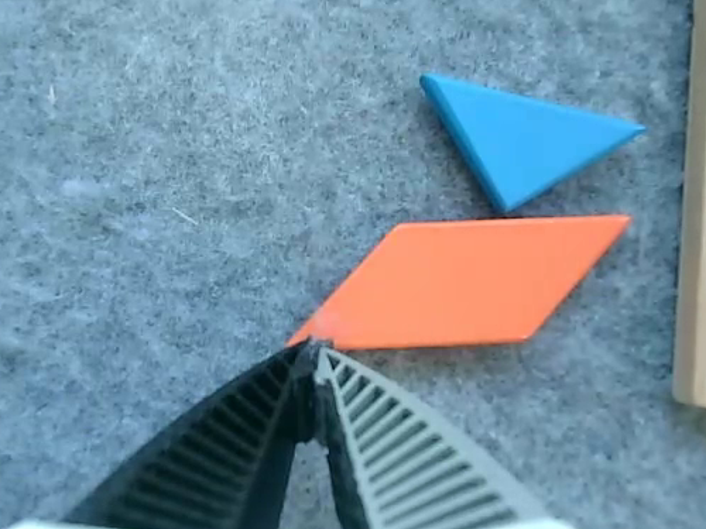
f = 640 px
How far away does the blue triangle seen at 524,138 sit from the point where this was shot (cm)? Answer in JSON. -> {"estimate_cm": 13.1}
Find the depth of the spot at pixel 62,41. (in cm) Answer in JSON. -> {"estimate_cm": 14.0}
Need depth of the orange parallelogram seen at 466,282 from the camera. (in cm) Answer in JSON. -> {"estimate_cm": 12.7}
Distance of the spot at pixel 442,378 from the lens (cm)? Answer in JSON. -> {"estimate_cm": 13.5}
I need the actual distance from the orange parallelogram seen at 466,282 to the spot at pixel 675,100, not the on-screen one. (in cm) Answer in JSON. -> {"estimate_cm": 6.4}
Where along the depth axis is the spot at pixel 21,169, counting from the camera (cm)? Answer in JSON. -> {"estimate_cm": 13.7}
